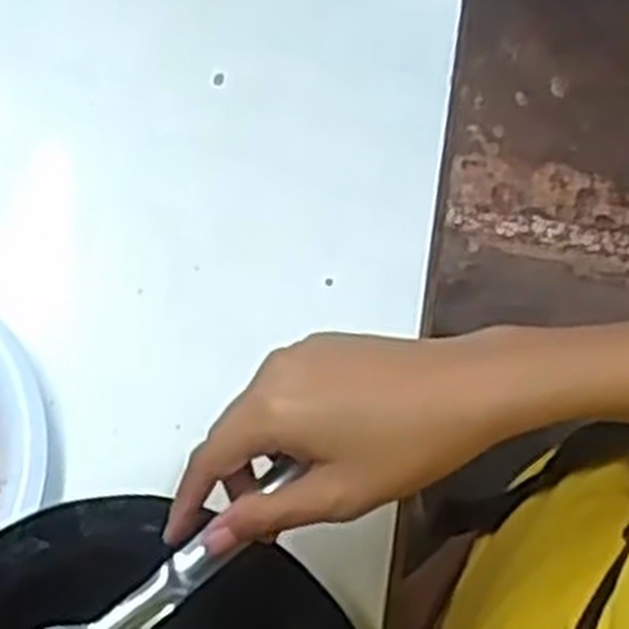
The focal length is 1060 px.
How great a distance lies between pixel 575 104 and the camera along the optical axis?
1.709m

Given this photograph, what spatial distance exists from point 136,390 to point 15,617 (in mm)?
129

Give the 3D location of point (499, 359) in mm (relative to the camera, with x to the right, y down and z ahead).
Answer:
(69, 16, 415)

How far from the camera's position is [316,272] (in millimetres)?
596

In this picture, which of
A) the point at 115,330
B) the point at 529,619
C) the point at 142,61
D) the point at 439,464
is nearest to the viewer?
the point at 439,464

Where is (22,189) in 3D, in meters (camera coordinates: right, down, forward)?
(-0.167, -0.071, 0.591)

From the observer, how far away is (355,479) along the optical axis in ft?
1.332

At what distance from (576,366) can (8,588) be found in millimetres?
270

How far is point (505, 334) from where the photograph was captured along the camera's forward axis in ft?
1.399

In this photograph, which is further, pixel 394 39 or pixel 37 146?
pixel 394 39

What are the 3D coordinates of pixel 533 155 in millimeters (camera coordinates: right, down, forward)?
(334, -246, 1674)

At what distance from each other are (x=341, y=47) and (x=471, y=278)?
0.927 metres

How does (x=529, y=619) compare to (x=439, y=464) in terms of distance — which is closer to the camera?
(x=439, y=464)

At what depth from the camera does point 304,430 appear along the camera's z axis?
40.5 cm

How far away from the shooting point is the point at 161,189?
1.981 feet

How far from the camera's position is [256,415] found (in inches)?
16.12

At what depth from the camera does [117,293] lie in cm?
57.4

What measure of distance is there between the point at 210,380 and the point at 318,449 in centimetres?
16.8

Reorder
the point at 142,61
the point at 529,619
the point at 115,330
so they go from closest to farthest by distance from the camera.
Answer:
the point at 529,619 → the point at 115,330 → the point at 142,61

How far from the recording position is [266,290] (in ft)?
1.934

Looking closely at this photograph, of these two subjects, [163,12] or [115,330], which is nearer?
[115,330]

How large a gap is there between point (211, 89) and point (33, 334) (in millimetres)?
188

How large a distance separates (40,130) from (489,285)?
1.033 meters
